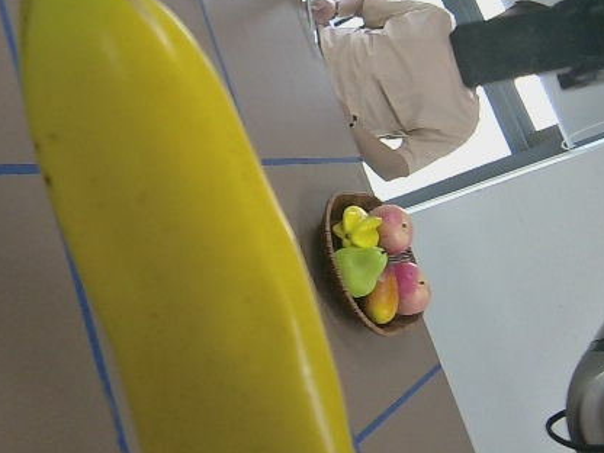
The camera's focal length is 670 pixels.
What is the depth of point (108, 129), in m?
0.129
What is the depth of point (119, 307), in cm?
12.9
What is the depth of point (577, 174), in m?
2.072
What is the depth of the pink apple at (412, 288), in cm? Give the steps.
Real span ≈ 8.0 cm
Opposite edges: (409, 262), (416, 312)
Apparent span = √((416 − 409)² + (312 − 262)²) = 50 px
Depth = focal length × real span ÷ apparent span = 670 × 8.0 ÷ 50 = 107.2 cm
